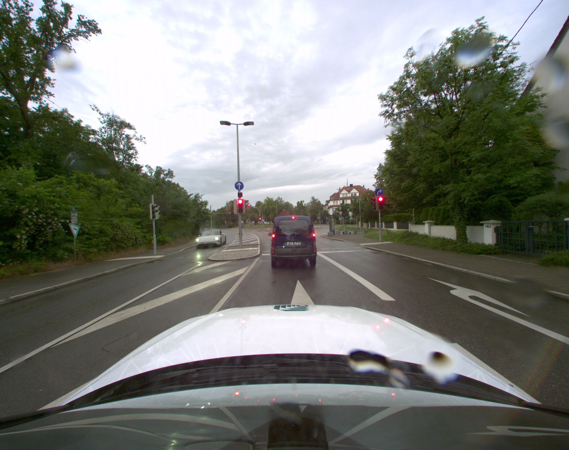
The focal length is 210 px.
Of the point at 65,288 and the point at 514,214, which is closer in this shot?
the point at 65,288

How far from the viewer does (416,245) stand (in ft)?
39.3

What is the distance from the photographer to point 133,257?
12842mm

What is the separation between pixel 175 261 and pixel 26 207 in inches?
228

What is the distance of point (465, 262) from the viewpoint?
6.96 metres

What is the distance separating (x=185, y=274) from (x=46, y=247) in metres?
8.28

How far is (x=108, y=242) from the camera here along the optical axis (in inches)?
526

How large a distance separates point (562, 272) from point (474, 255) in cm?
264

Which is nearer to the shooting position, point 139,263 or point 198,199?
point 139,263

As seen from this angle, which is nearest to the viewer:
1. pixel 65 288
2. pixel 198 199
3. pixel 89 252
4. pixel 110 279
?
pixel 65 288

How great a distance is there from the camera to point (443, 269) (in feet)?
22.0

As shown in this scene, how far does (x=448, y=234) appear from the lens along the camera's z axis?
36.3ft

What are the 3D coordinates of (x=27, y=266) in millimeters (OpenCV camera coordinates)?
(-10784, 1752, 8786)

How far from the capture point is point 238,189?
13.9 m

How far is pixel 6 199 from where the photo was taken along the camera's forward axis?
8.31 m

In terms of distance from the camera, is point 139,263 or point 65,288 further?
point 139,263

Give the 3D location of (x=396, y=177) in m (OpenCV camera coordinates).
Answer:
(7.59, -3.20, 14.97)

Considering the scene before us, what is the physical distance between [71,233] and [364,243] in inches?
678

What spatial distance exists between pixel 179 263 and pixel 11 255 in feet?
21.6

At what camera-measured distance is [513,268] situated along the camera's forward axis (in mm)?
5992

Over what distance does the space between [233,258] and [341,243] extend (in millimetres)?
8800

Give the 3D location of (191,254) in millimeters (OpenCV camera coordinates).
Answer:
(-5780, 1836, 12747)

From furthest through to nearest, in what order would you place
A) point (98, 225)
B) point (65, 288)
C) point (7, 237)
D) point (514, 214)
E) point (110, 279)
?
point (98, 225), point (514, 214), point (7, 237), point (110, 279), point (65, 288)
